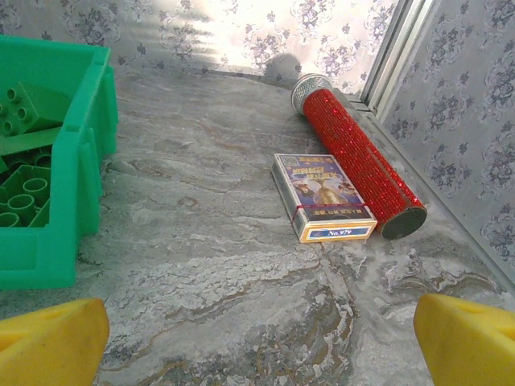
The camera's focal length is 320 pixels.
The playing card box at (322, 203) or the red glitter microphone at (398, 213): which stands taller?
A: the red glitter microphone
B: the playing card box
A
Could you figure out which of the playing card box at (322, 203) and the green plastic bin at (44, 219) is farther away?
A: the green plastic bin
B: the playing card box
B
